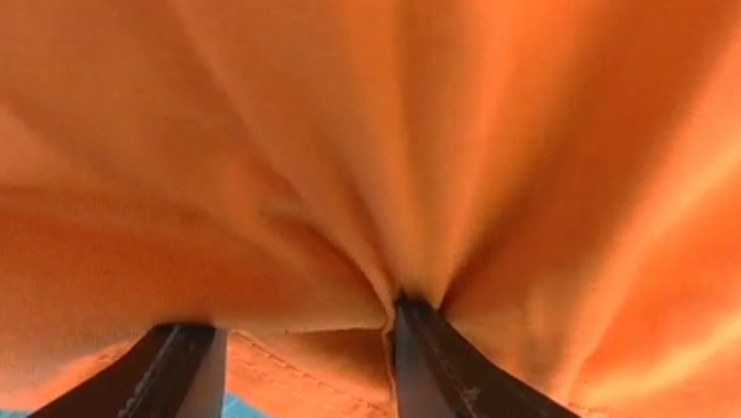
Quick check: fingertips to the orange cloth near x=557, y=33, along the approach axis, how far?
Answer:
0.006m
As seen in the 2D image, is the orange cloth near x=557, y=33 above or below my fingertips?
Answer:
above
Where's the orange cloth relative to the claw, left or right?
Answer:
right
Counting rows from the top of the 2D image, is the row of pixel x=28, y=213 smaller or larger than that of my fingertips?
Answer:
smaller
